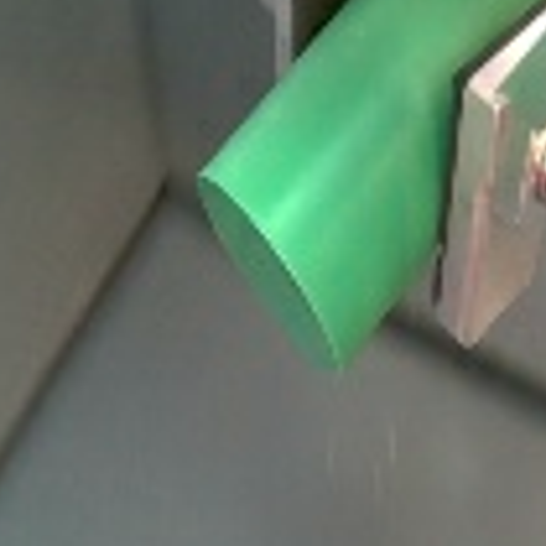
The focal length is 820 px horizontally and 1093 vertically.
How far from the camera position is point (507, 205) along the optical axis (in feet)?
0.402

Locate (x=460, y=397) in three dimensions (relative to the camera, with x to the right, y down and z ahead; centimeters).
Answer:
(7.6, 3.8, 32.5)

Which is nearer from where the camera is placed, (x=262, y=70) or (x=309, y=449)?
(x=309, y=449)

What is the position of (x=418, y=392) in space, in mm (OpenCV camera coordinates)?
(60, 37, 326)

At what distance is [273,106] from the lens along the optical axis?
0.440ft

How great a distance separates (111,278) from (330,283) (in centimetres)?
24.6

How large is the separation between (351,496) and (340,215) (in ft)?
0.642

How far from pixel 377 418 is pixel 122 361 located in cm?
10.6

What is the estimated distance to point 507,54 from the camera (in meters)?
0.119

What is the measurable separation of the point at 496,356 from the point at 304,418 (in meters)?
0.080

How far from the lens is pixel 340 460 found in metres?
0.315

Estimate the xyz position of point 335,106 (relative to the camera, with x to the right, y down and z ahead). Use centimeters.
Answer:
(1.0, -1.9, 12.9)

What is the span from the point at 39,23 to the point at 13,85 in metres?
0.023

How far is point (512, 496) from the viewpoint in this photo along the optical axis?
303 millimetres

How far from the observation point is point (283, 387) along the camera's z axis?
0.330m

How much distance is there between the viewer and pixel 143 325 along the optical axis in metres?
0.347

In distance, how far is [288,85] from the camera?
0.135 m

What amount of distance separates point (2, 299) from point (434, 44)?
0.232 m

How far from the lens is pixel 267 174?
0.127 m

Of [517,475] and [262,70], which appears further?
[262,70]
